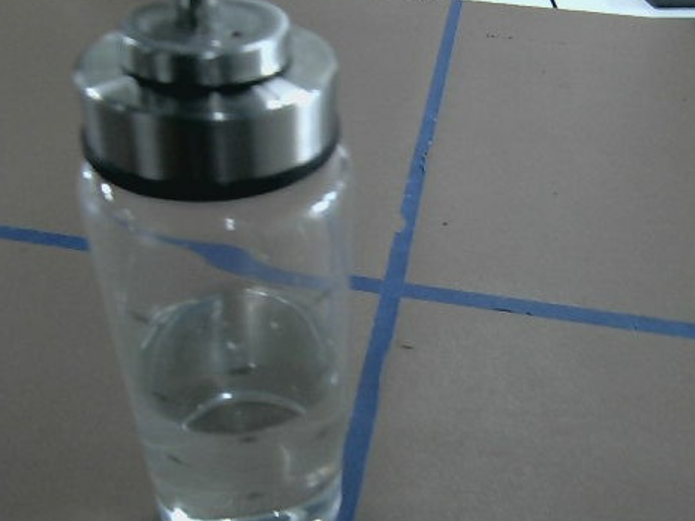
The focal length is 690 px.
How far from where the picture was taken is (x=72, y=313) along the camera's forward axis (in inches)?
12.42

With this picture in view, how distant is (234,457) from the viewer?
17.3 centimetres

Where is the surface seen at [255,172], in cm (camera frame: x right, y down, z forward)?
(-1.7, -1.6, 13.1)

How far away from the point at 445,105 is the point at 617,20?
23.6 centimetres

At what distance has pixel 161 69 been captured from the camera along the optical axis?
0.124 m

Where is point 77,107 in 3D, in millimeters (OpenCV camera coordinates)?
(-180, -102, 465)

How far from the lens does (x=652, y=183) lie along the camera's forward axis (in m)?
0.414

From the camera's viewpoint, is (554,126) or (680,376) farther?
(554,126)

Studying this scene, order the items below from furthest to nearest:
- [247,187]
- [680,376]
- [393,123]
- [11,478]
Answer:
[393,123], [680,376], [11,478], [247,187]

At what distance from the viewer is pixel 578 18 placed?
0.613 metres

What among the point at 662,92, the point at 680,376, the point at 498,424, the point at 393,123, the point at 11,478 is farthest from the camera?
the point at 662,92

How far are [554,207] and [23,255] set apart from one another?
0.931 feet

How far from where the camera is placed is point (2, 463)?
25.4cm

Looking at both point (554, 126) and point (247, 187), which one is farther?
point (554, 126)

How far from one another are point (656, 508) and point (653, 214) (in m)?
0.192

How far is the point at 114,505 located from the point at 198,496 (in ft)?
0.247

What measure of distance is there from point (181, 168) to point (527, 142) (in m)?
0.356

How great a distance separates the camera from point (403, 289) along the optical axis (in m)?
0.335

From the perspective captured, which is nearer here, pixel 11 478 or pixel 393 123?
pixel 11 478

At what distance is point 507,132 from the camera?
456 millimetres

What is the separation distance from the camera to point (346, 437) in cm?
26.6

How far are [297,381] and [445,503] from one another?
0.107 metres

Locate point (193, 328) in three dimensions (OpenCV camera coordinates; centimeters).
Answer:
(-3.4, 1.5, 15.1)
